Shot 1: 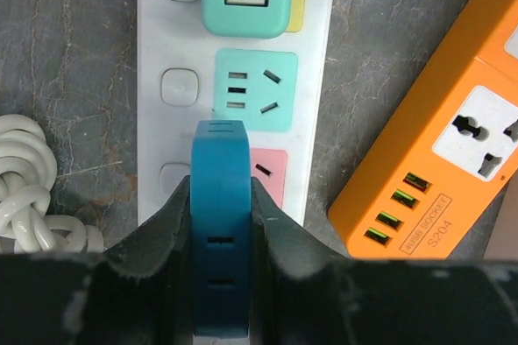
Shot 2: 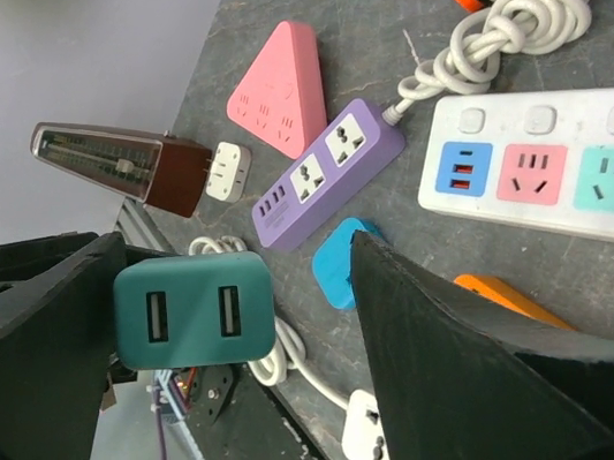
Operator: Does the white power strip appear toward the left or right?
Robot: right
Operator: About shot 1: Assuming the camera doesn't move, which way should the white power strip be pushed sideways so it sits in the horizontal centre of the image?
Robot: right
